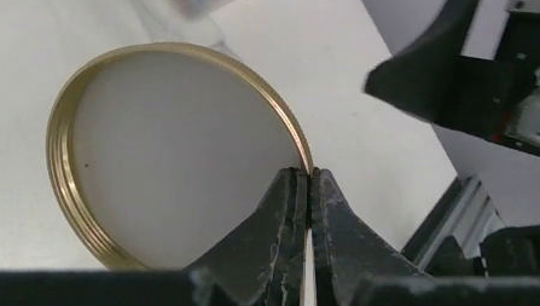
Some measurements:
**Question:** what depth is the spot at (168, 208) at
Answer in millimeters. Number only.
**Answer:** 171

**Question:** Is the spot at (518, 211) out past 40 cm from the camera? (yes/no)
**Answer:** Yes

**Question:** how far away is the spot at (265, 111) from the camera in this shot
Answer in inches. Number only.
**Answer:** 5.8

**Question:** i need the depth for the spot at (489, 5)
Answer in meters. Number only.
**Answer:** 0.787

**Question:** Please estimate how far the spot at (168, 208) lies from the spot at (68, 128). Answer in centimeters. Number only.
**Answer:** 3.9

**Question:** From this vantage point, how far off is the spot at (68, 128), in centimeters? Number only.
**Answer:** 16.7

